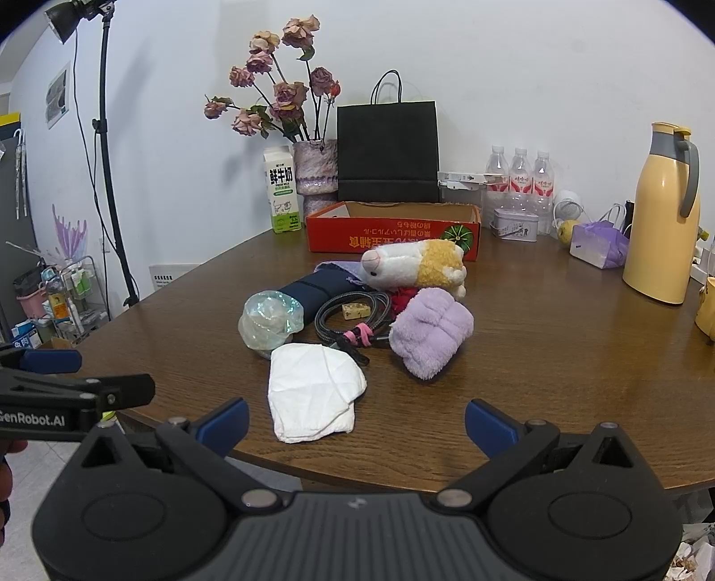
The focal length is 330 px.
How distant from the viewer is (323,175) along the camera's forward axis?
2.613 ft

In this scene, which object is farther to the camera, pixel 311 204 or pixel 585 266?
pixel 311 204

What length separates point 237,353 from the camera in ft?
1.112

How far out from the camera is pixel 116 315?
1.562m

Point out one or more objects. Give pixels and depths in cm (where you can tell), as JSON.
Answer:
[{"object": "white folded mask", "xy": [313, 393], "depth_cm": 26.1}, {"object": "purple fuzzy cloth", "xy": [431, 330], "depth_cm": 26.9}, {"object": "clear plastic bag", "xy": [268, 319]}, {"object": "plush alpaca", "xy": [415, 268], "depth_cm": 35.0}, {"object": "open red box", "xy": [393, 232], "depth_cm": 58.3}, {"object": "navy pouch", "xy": [319, 286], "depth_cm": 41.4}]

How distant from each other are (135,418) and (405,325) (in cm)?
26.6

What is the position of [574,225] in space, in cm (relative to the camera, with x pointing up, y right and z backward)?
(20.6, 45.8, -57.3)

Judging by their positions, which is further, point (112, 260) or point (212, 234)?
point (112, 260)

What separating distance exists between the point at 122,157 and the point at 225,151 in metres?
0.639

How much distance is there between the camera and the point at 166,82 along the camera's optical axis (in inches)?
33.82

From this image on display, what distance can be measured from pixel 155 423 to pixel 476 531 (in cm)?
29.0

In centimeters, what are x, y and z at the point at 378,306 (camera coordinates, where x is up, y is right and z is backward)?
(1.8, 2.2, -37.1)

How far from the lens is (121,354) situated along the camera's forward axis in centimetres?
34.4

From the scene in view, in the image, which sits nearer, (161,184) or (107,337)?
(107,337)

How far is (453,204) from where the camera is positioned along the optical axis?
2.404 ft

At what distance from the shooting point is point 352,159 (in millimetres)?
764

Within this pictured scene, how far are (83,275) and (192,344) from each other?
61.40 inches

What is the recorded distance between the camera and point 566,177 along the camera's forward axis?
2.311 ft
